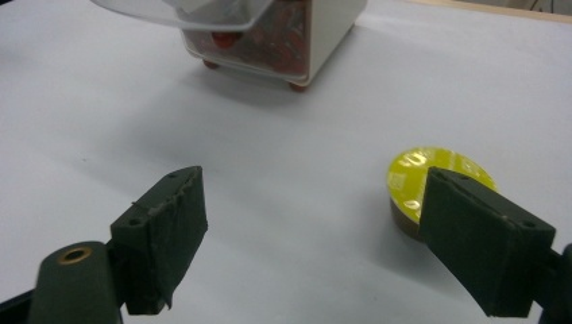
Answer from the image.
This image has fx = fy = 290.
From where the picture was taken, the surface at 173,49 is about 310 millimetres away.
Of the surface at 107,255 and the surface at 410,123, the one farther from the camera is the surface at 410,123.
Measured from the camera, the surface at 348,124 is 228 millimetres away.
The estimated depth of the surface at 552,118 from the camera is 227 millimetres.
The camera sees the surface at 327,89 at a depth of 257 millimetres.
